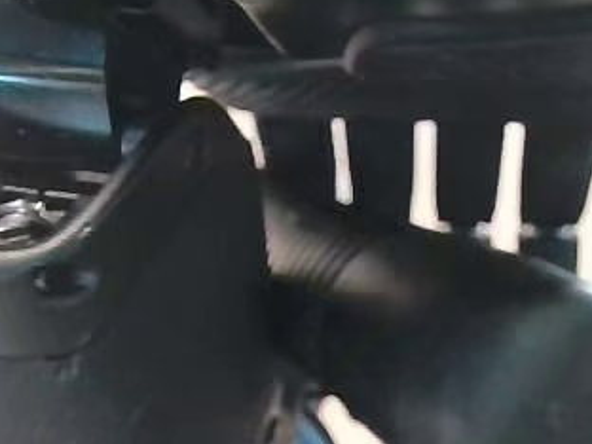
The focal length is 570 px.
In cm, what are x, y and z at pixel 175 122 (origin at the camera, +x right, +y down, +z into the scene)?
(-1.3, -1.0, 6.7)

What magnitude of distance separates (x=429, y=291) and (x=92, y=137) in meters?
0.045

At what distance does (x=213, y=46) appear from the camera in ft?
0.225

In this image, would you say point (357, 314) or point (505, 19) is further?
point (357, 314)

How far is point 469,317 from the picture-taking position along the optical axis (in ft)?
0.238

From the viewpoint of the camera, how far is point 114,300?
0.062 m

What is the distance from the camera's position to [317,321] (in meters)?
0.086

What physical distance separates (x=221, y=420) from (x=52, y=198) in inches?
1.29

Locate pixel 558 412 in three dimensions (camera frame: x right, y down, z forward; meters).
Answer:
(0.034, 0.025, 0.068)

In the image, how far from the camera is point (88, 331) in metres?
0.061

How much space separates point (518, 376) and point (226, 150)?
0.046 m

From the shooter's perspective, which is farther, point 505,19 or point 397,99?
point 397,99

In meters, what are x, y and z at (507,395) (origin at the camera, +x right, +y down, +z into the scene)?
(0.027, 0.022, 0.067)

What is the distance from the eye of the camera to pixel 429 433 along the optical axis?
7.1cm

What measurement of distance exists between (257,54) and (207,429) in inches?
1.79

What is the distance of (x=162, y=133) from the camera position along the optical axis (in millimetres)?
66

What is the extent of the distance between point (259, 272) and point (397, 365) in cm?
2.3

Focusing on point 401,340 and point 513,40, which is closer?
point 513,40

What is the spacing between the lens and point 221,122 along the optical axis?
0.072 metres

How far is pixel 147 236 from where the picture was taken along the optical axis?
0.211 feet
